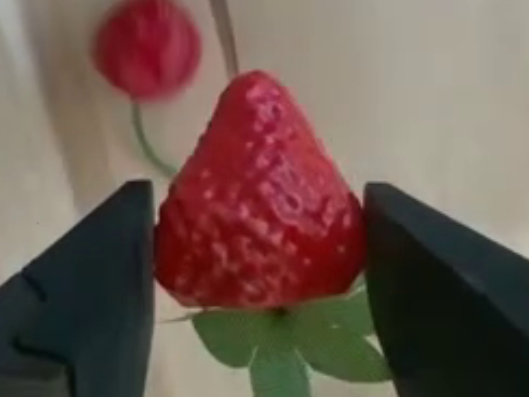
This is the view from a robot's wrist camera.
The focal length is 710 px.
Prompt: For my lab report, what is the width of the strawberry seen at (262, 223)?
Response: 3 centimeters

